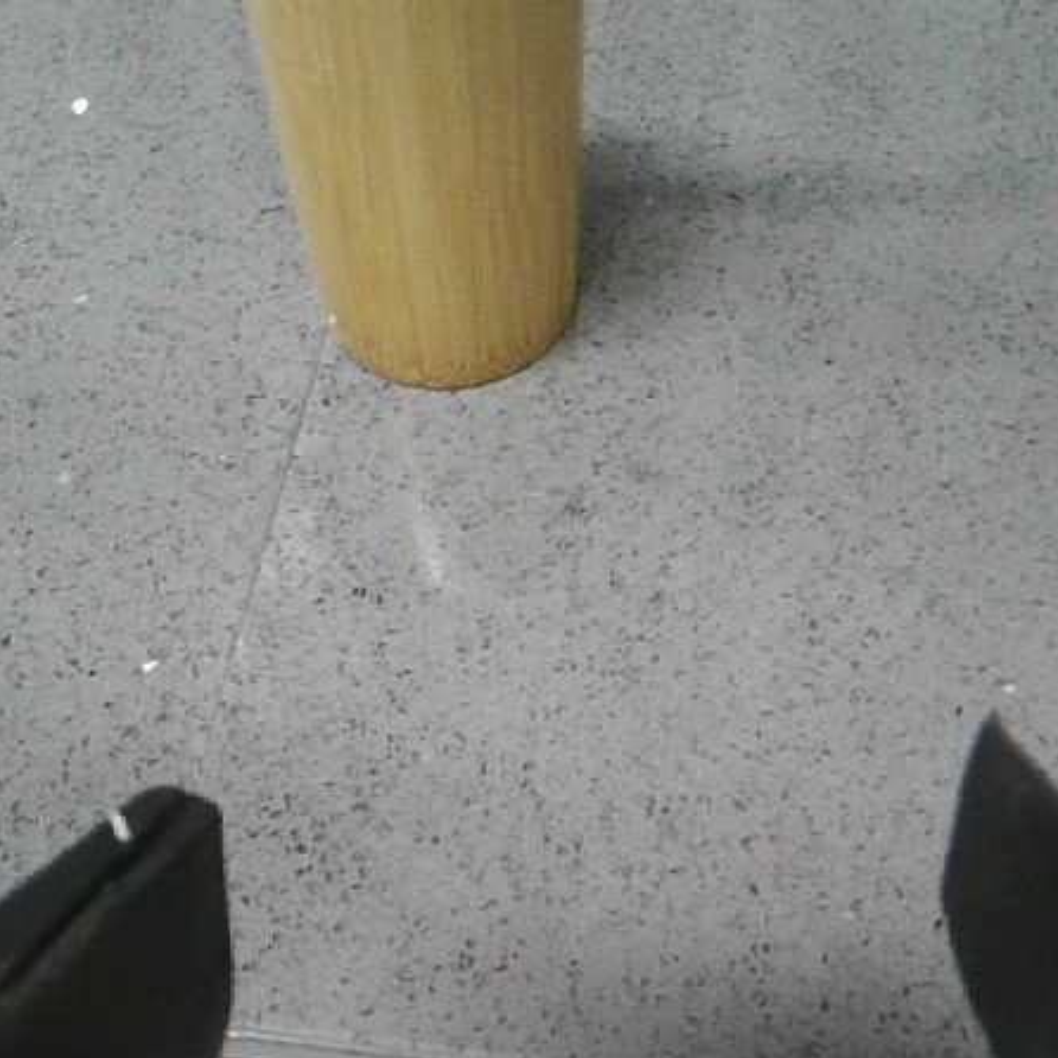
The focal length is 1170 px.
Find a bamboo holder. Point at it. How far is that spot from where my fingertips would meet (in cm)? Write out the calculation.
Where the fingertips would meet: at (586, 862), depth: about 11.7 cm
Bamboo holder: at (425, 112), depth: about 26.4 cm
Ahead = object depth - fingertip depth = 26.4 - 11.7 = 14.7 cm
Right of the fingertips: about -3.2 cm
Down from the fingertips: about -12.8 cm
Total distance = sqrt(ahead^2 + right^2 + down^2) = sqrt(14.7^2 + (-3.2)^2 + (-12.8)^2) = 19.8 cm
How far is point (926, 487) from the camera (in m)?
0.330
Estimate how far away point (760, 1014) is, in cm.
25.9
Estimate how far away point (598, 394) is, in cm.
34.8
